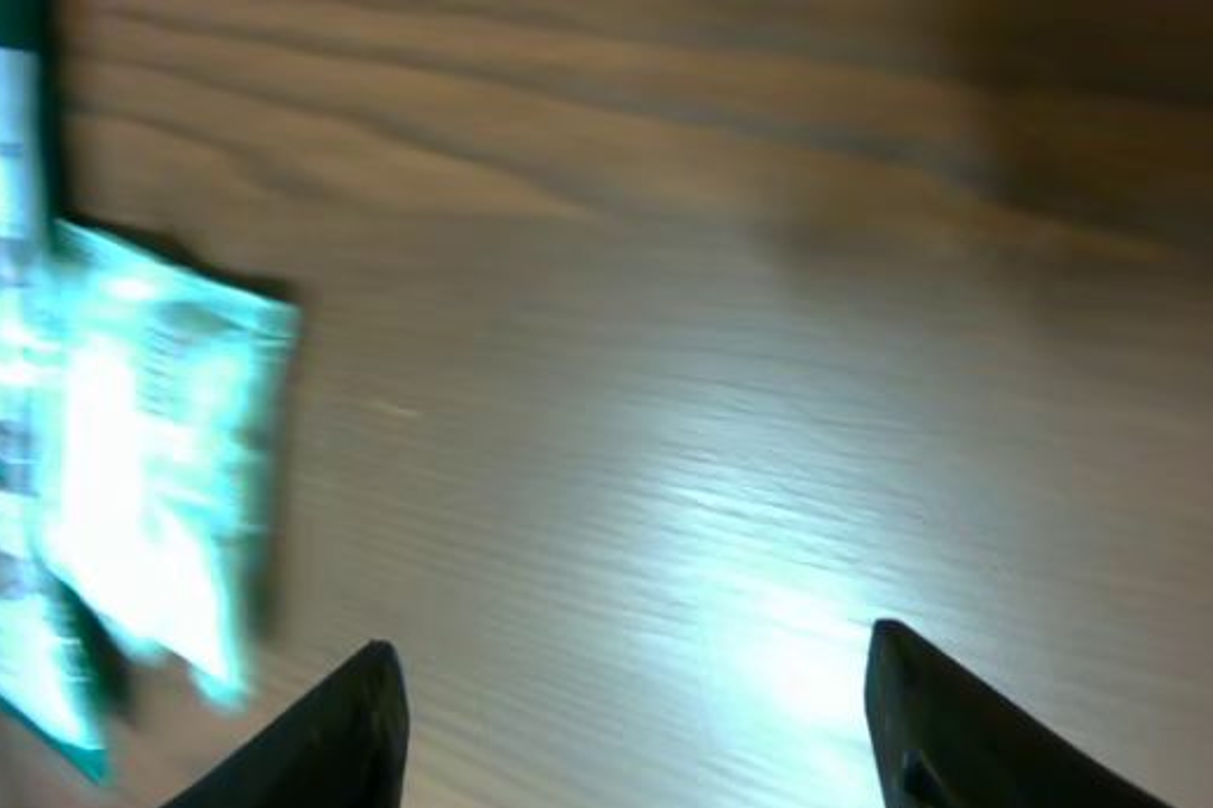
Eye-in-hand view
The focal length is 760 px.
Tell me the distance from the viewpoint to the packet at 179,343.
0.202 metres

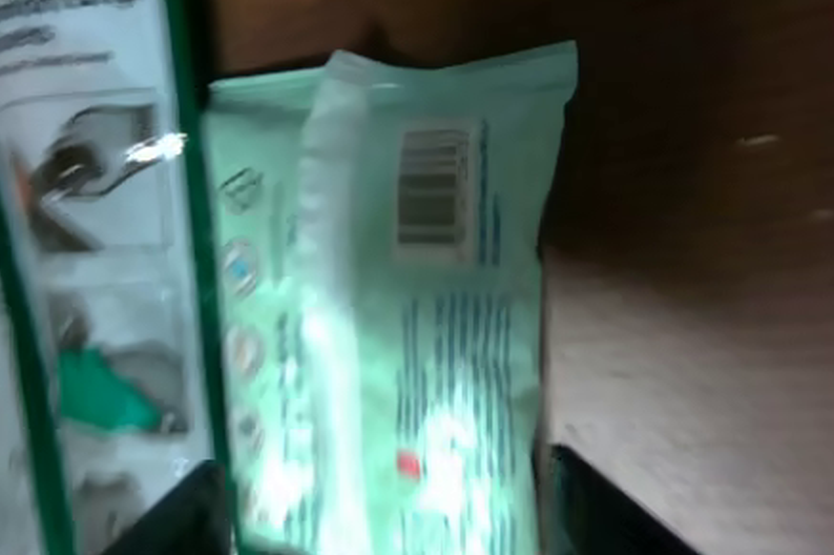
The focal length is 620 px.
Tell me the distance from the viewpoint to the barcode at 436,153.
0.118 metres

